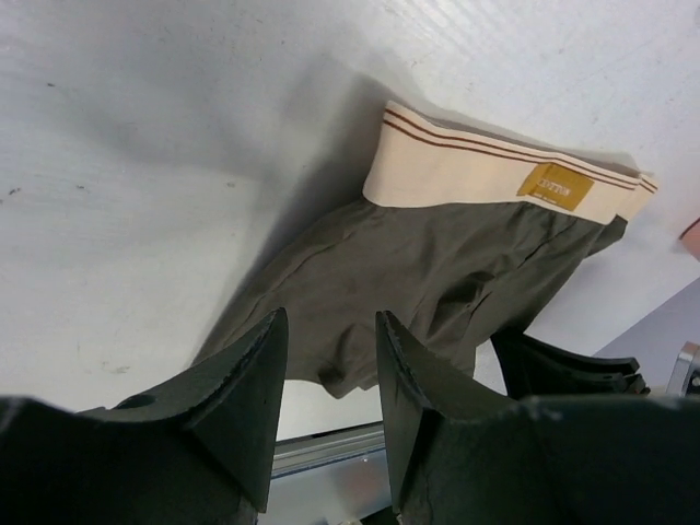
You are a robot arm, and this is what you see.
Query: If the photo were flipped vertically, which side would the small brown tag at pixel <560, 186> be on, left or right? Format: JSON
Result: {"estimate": "right"}
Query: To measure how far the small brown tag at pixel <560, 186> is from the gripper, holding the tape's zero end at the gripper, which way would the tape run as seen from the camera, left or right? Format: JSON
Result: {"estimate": "right"}
